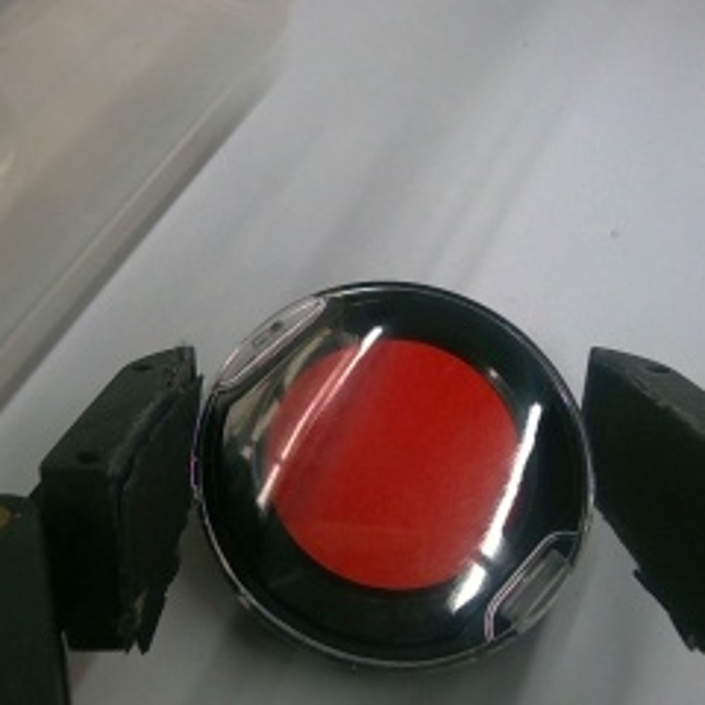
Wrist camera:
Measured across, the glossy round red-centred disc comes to 32 millimetres.
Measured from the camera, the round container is 85 millimetres away.
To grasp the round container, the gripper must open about 53 millimetres.
